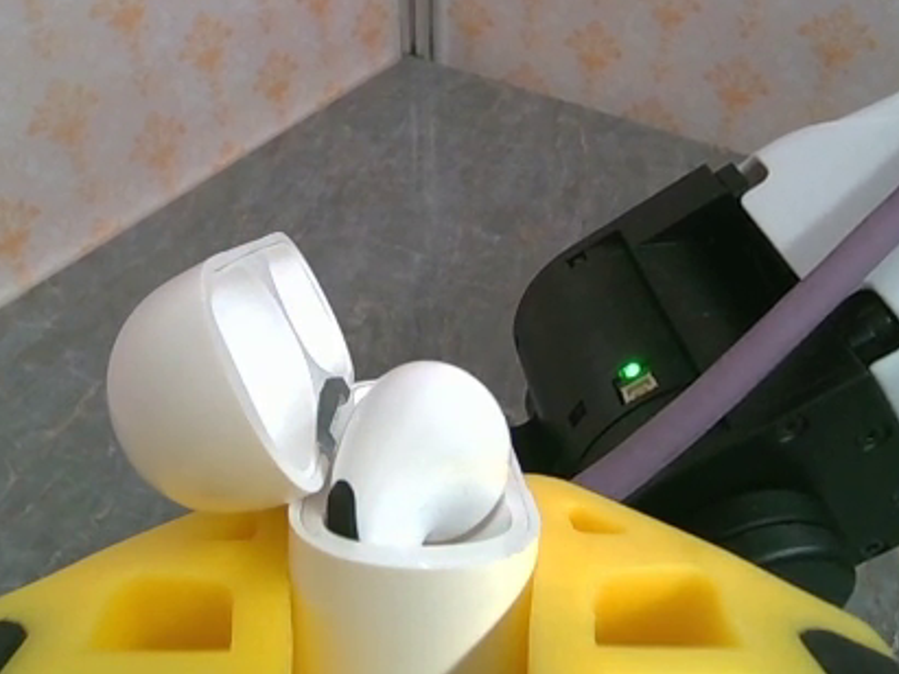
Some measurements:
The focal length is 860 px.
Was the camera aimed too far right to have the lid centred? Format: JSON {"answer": "yes"}
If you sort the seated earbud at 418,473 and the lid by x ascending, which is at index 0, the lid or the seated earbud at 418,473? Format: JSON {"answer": "the lid"}
